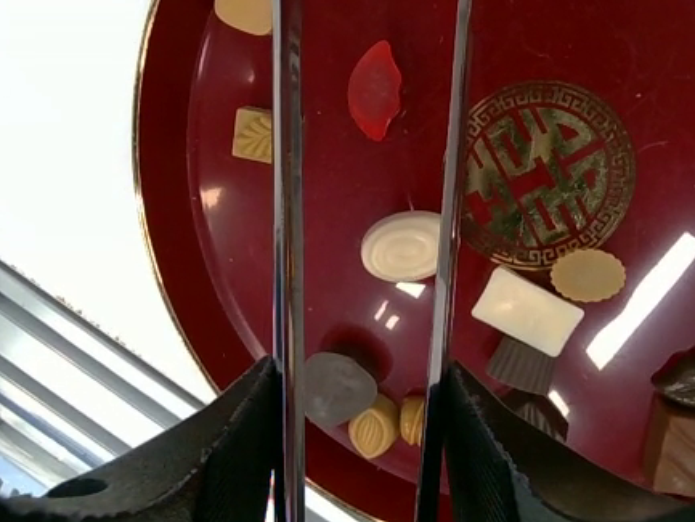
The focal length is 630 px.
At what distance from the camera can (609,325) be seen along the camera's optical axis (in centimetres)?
23.8

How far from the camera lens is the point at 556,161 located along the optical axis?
0.756 feet

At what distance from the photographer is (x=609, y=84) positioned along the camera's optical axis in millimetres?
222

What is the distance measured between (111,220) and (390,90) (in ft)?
0.451

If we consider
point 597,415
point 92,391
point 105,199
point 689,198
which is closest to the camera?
point 689,198

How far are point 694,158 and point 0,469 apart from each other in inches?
13.85

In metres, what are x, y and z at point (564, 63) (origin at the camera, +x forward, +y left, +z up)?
(0.224, -0.077, 0.070)

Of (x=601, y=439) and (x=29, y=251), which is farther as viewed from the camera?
(x=29, y=251)

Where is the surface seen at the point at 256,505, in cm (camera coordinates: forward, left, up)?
(10.5, 1.6, -4.2)

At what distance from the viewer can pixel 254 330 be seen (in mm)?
273

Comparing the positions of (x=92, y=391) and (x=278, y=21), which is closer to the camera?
(x=278, y=21)

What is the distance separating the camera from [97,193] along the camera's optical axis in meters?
0.280

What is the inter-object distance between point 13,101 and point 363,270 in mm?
169

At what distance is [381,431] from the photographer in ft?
0.835

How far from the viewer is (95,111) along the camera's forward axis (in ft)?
0.893

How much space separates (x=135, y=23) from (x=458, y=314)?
0.571 feet

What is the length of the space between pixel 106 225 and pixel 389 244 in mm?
130

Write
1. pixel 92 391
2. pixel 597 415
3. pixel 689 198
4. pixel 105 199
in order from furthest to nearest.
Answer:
pixel 92 391 > pixel 105 199 > pixel 597 415 > pixel 689 198

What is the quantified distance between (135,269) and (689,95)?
23.1cm

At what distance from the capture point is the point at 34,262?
0.966 ft

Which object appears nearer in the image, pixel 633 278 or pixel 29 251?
pixel 633 278

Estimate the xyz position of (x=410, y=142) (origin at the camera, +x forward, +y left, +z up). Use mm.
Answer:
(242, -24, 45)

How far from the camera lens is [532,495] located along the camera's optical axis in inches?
2.79
